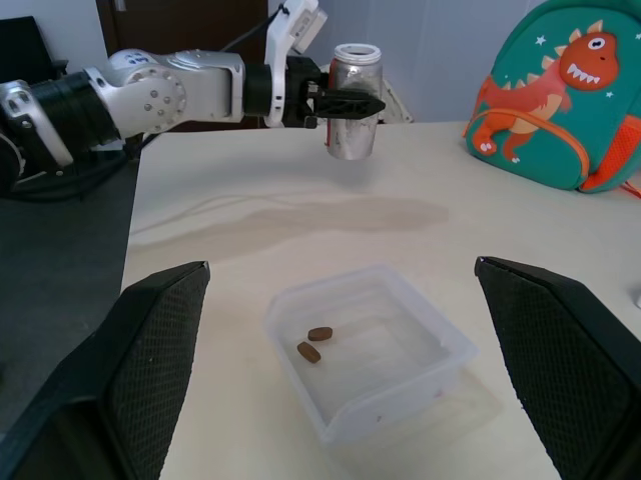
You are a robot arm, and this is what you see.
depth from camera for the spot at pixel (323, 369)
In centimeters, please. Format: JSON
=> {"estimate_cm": 27.2}
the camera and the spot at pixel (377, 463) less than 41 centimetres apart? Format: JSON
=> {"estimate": true}
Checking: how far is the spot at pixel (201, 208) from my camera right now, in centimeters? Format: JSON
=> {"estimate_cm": 45.6}
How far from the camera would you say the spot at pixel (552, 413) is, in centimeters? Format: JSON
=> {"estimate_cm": 7.1}
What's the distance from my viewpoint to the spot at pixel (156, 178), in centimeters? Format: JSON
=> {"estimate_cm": 51.7}
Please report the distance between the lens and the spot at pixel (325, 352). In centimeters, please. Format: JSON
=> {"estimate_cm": 28.4}
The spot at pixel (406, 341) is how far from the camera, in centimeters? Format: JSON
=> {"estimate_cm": 29.7}
